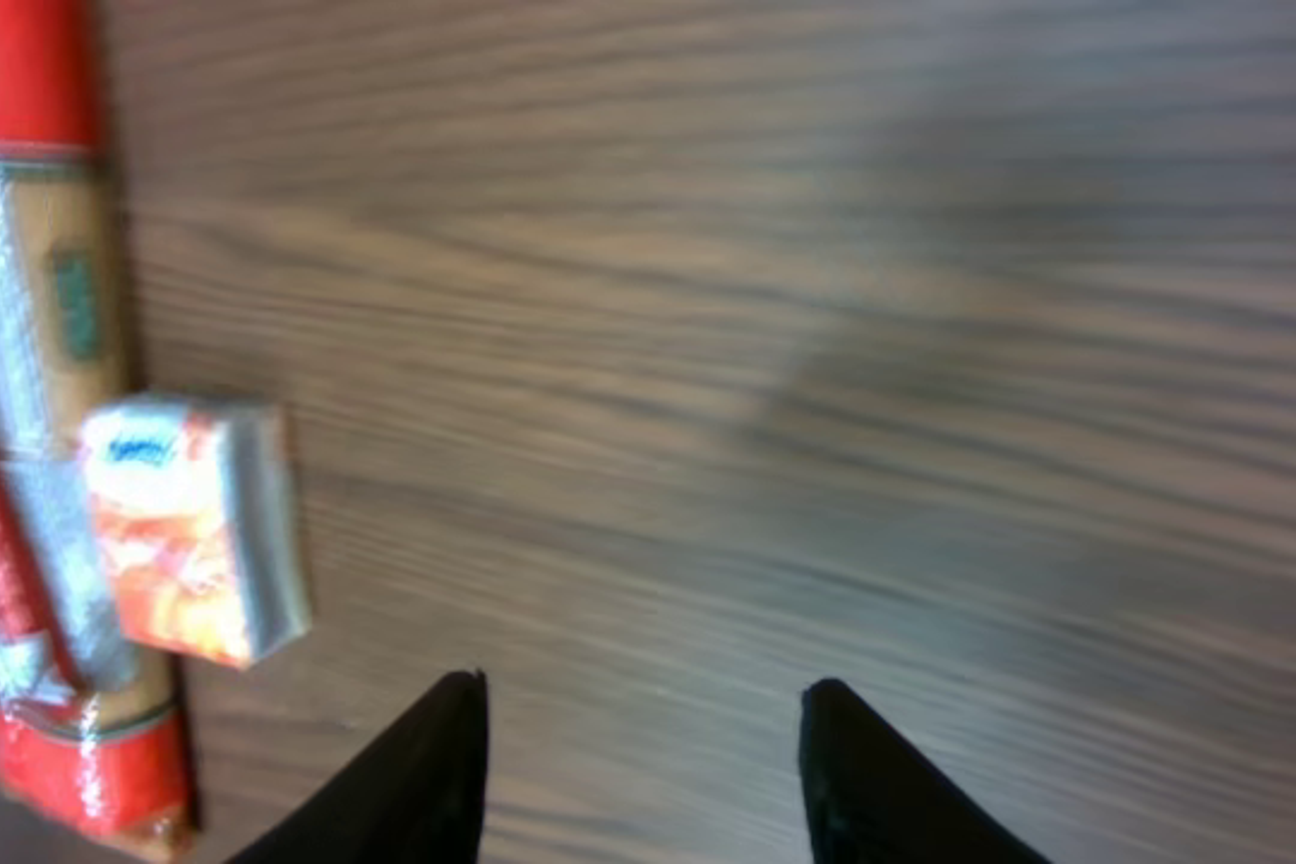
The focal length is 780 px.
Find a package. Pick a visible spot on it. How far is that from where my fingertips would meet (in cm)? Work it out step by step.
Where the fingertips would meet: at (648, 714), depth ≈ 9.5 cm
Package: at (186, 466), depth ≈ 21.0 cm
Forward = object depth − fingertip depth = 21.0 − 9.5 = 11.5 cm
Right of the fingertips ≈ -12.6 cm
Down from the fingertips ≈ -2.4 cm
Total distance = √(forward² + right² + down²) = √(11.5² + (-12.6)² + (-2.4)²) = 17.2 cm
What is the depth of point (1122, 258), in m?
0.14
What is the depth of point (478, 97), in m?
0.18
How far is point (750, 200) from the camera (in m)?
0.16
